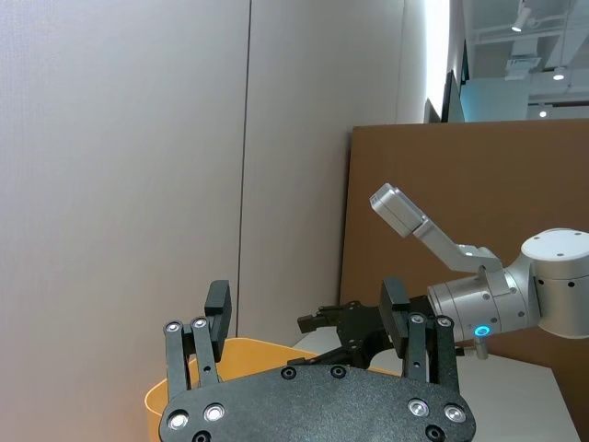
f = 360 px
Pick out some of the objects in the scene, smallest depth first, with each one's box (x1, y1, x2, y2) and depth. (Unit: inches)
yellow plastic bin: [144, 338, 316, 442], 21.1 in
brown cardboard panel: [341, 120, 589, 440], 30.4 in

